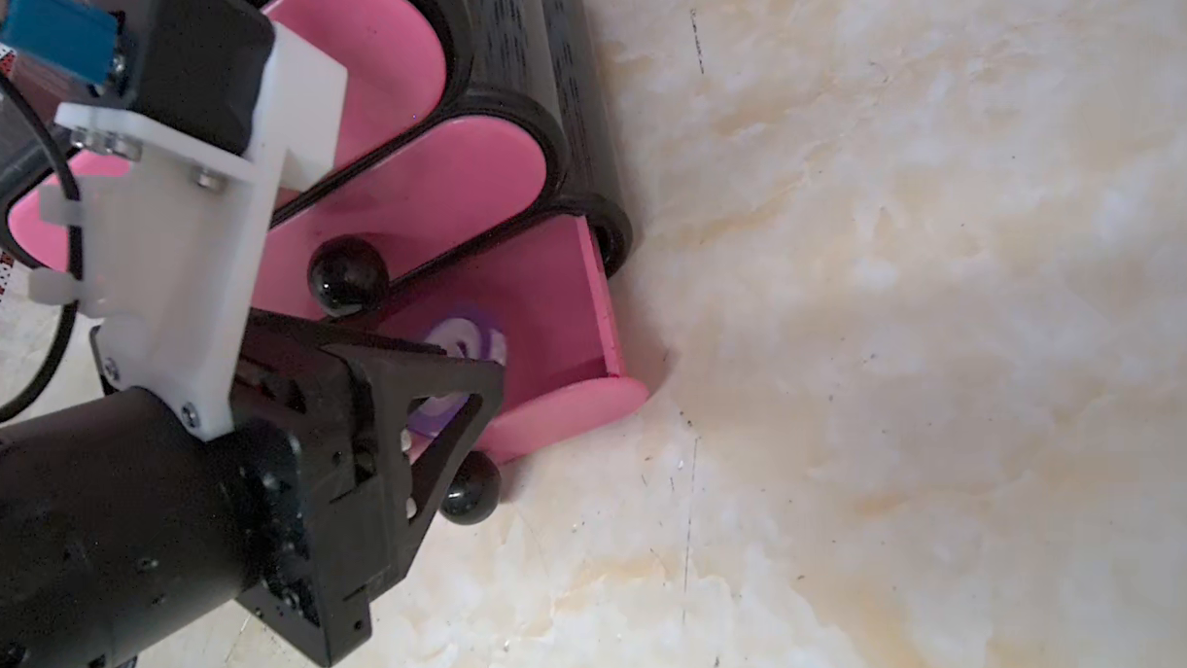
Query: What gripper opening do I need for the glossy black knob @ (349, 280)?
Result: 29 mm.
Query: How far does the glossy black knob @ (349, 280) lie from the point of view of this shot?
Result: 258 mm.
